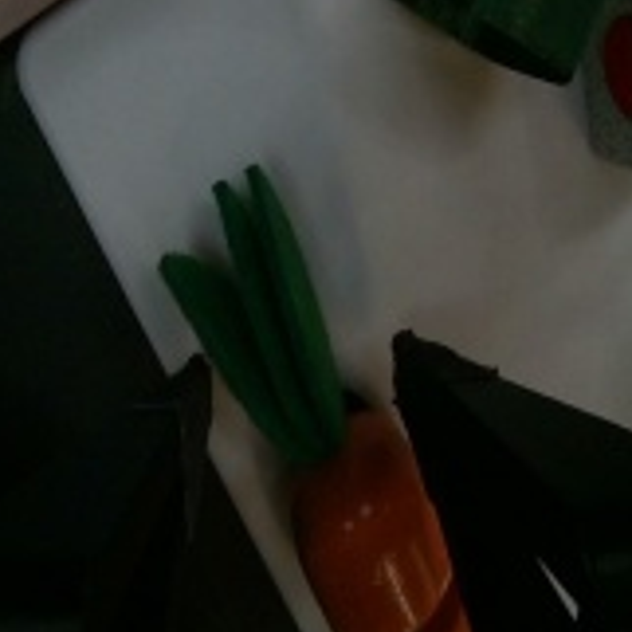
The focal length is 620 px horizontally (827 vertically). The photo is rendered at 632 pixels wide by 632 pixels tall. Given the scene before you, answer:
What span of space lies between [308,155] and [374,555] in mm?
73

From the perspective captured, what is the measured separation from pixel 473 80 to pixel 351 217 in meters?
0.039

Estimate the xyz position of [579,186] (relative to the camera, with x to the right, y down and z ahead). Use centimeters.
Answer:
(6.9, -2.6, 16.4)

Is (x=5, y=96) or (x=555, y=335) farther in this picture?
(x=555, y=335)

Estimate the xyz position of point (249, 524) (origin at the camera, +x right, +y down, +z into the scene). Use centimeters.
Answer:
(-1.9, 4.4, 17.7)

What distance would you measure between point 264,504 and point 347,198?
0.228ft

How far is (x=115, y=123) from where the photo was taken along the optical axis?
14.1 centimetres

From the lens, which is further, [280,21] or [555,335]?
[555,335]

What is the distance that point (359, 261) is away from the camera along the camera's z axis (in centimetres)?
16.0

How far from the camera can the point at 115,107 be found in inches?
5.51

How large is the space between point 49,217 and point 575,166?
0.134 meters

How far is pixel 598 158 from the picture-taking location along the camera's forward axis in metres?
0.163

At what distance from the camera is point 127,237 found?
14.9 centimetres

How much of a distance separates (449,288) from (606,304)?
0.047 metres

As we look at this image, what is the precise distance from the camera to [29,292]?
15.1cm

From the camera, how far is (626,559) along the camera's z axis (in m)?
0.074

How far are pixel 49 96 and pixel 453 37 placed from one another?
0.096 meters

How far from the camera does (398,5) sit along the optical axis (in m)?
0.144

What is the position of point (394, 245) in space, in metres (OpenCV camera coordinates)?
(0.020, -0.014, 0.160)

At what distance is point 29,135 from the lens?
14.1 cm
